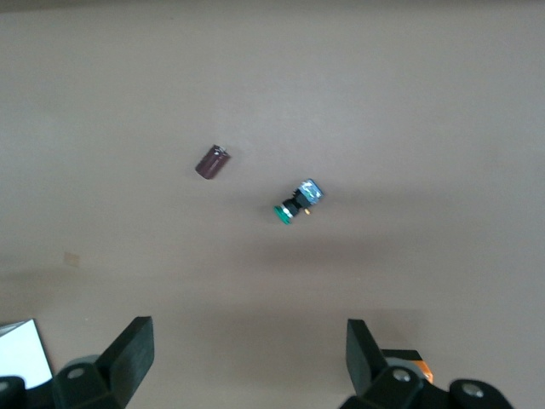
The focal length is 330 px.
Of the two ends of the x-interval covering the dark-red cylinder at [213, 162] and the green-capped button at [297, 205], which, right or left, is set by the dark-red cylinder at [213, 162]?
Options: left | right
=> left
Seen from the reverse side of a transparent slide of this photo, which side of the green-capped button at [297, 205] is the dark-red cylinder at [213, 162] on: right or left?
Options: right | left
=> right
